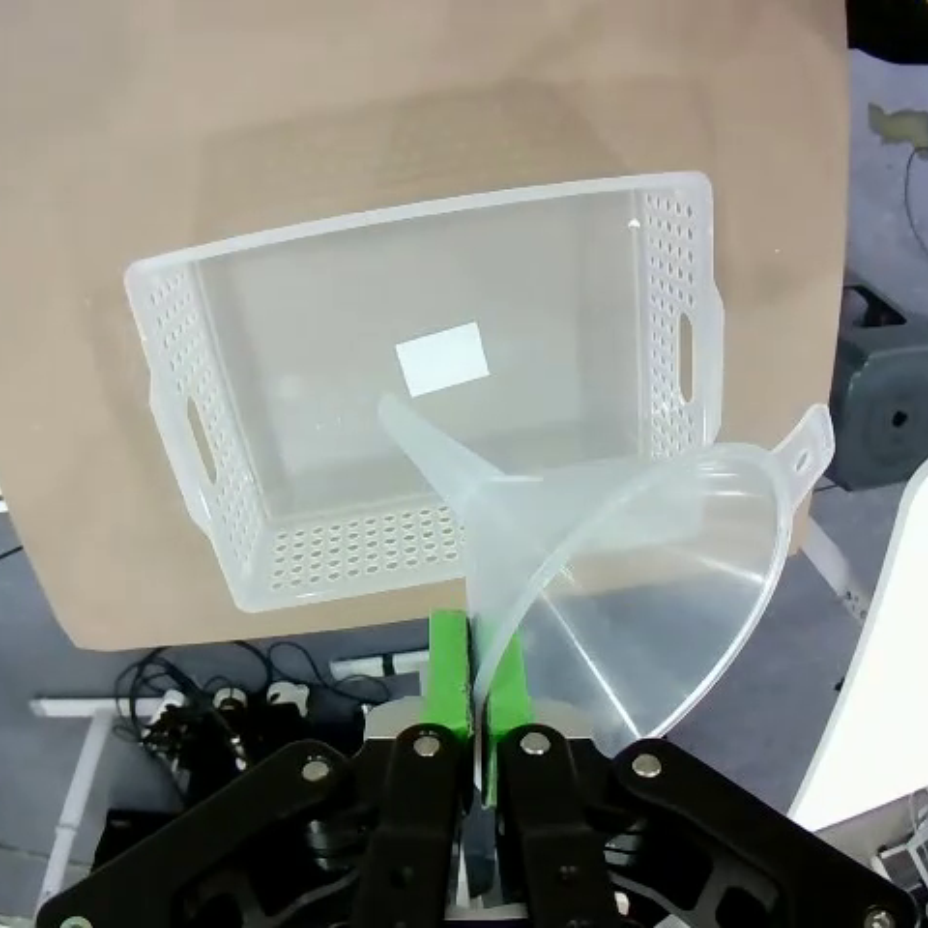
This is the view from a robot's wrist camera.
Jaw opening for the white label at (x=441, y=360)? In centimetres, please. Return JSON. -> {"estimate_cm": 3}
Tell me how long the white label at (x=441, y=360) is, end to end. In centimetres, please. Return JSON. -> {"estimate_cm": 5}
